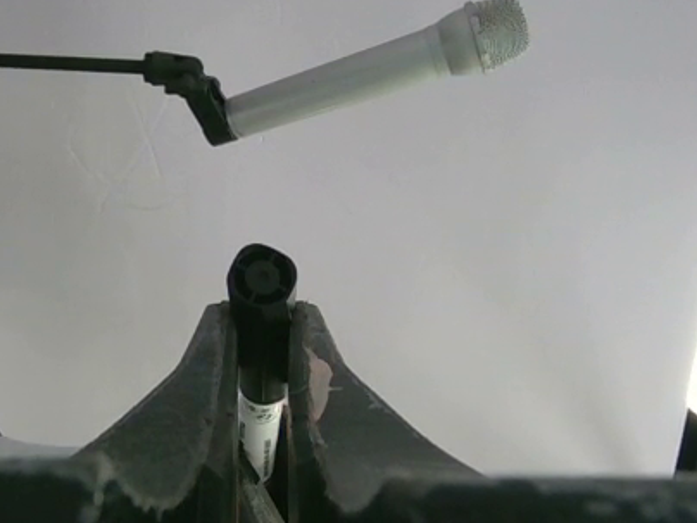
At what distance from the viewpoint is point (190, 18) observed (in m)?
0.767

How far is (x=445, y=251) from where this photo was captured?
2.849ft

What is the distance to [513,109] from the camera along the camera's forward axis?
2.718 feet

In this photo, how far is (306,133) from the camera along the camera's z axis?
813 millimetres

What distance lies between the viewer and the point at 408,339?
89.5 centimetres

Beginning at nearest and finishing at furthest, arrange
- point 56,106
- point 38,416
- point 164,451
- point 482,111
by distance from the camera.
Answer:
point 164,451
point 56,106
point 482,111
point 38,416

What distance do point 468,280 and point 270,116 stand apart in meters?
0.419

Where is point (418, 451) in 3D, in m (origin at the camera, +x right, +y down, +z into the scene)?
(0.007, 0.020, 0.080)

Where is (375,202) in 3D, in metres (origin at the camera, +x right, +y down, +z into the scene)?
(0.028, -0.067, 0.844)

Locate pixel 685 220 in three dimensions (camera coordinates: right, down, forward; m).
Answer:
(0.378, -0.048, 0.880)

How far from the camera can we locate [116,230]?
2.710 feet

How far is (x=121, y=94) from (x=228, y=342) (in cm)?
72.9

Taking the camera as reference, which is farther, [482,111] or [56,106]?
[482,111]

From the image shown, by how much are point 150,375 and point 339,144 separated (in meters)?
0.357

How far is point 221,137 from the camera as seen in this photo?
0.539 meters

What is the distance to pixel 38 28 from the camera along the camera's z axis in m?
0.747

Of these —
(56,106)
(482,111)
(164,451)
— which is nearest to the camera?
(164,451)

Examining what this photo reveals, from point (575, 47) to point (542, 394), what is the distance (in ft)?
1.322

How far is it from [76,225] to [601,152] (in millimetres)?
592

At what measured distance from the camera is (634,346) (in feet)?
3.012

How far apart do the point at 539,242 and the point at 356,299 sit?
0.217 m

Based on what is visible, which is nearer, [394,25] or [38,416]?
[394,25]
